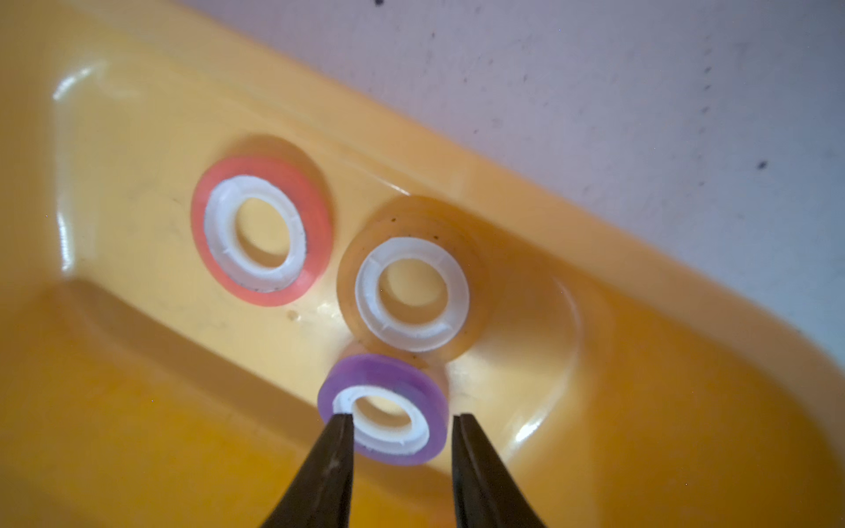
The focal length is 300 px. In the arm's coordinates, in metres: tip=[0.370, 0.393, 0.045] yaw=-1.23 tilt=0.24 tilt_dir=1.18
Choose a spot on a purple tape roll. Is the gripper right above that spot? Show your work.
Purple tape roll: pixel (368, 375)
Spot straight below the gripper: (420, 401)
Gap right in the picture ~ -0.019 m
Gap up in the picture ~ 0.008 m
Picture right, in the arm's axes = (cos(yaw), sin(yaw)) = (cos(-1.23), sin(-1.23)) = (0.334, -0.942)
Picture up, in the arm's axes = (-sin(yaw), cos(yaw)) = (0.942, 0.334)
Move = gap right * picture right + gap up * picture up = -0.019 * (0.334, -0.942) + 0.008 * (0.942, 0.334) = (0.001, 0.021) m
New position = tip + move = (0.370, 0.393) + (0.001, 0.021) = (0.371, 0.414) m
Length of the move = sqrt(0.001**2 + 0.021**2) = 0.021 m
Lined up (within 0.02 m)? 0.021 >= 0.02, so no
